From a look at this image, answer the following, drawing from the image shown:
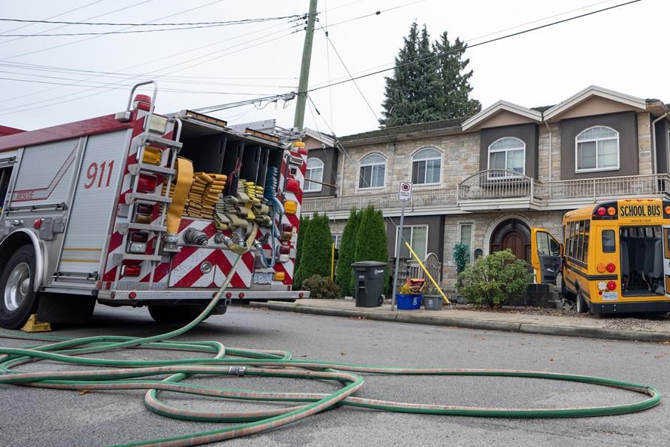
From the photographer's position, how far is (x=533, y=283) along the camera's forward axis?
14.9m

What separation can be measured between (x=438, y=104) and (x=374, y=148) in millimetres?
18562

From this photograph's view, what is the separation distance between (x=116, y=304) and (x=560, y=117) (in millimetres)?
18189

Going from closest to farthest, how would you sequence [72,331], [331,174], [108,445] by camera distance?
[108,445] → [72,331] → [331,174]

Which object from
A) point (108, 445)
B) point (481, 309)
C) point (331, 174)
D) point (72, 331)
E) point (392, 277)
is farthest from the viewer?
point (331, 174)

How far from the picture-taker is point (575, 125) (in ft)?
65.1

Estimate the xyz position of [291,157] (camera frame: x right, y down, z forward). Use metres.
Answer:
(-0.64, -0.99, 8.06)

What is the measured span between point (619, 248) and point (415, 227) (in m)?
12.5

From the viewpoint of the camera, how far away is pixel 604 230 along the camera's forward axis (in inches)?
444

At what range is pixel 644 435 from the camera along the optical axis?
3.22m

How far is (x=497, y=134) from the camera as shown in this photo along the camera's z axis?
21691mm

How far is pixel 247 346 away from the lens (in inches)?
238

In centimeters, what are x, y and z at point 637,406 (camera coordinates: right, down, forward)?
(208, 126, 374)

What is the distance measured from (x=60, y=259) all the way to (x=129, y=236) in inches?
44.6

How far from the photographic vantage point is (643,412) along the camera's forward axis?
3761mm

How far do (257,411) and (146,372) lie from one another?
1173 mm

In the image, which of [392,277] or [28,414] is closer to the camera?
[28,414]

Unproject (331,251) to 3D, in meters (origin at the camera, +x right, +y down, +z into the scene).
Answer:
(-0.11, 1.03, 19.68)

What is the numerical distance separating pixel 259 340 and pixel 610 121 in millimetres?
17084

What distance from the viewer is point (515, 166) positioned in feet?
69.2

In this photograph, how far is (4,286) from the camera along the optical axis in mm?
7248

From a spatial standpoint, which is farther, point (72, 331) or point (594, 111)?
point (594, 111)

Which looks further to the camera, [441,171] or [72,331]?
[441,171]
